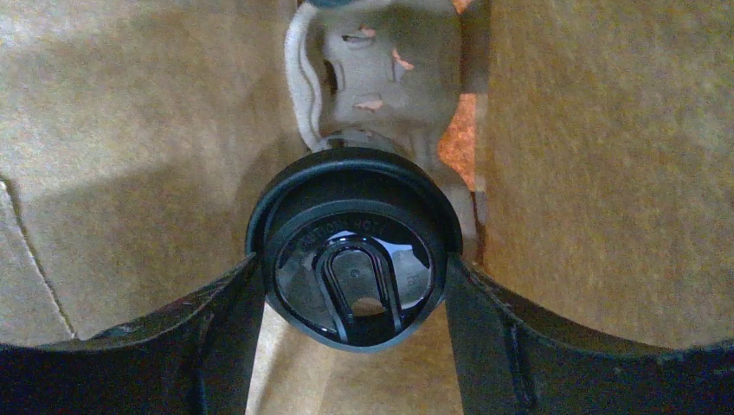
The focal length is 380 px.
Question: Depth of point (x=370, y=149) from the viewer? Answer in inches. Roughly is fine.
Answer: 5 inches.

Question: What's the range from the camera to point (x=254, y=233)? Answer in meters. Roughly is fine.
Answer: Looks like 0.14 meters.

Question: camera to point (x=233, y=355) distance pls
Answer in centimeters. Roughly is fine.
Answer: It's about 10 centimeters away.

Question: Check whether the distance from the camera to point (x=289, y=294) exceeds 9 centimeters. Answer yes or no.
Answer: Yes

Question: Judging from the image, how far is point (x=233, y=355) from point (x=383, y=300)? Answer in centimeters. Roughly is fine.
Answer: My estimate is 6 centimeters.

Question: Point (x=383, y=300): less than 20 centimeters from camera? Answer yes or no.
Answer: Yes

